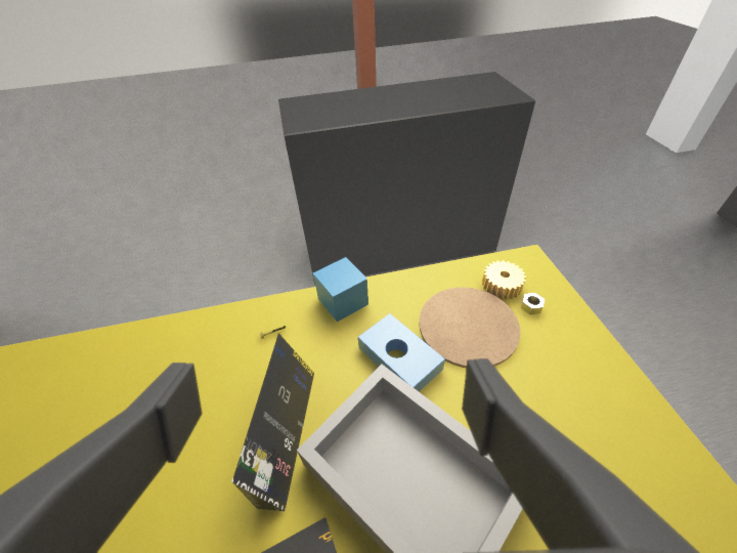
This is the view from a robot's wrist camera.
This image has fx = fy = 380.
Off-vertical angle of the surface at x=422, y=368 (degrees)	90
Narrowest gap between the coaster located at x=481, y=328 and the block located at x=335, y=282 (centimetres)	5.5
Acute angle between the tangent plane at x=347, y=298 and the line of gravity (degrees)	0
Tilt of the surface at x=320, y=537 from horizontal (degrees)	44
